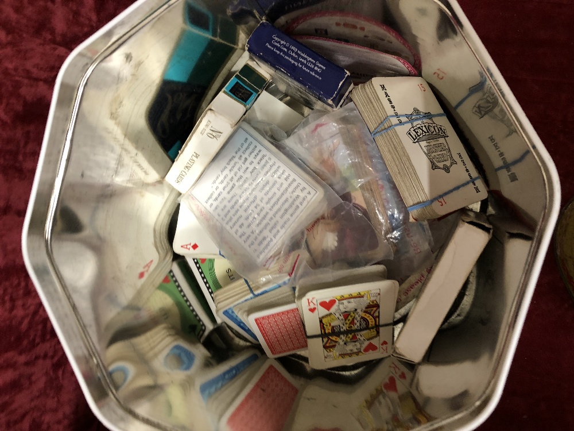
1. Could you tell me the width of the clear plastic bag located at (x=368, y=179)?
A: 7 inches B: 4 inches C: 14 inches D: 29 inches
B: 4 inches
2. Could you tell me the width of the card with heart symbol located at (x=350, y=323)?
A: 3 inches B: 1 inch
A: 3 inches
3. Give the 3D distance separating the white instruction card located at (x=256, y=192) and the clear plastic bag located at (x=368, y=179). A rough figure will do.
3 inches
4. What's the range from the camera to the stack of worn cards located at (x=419, y=146)?
A: 23 inches B: 12 inches
B: 12 inches
5. Report the longest visible dimension of the stack of worn cards located at (x=419, y=146).
A: 4 inches B: 7 inches
A: 4 inches
6. What's the depth of the white instruction card located at (x=256, y=192) in this frame?
A: 20 inches B: 13 inches
B: 13 inches
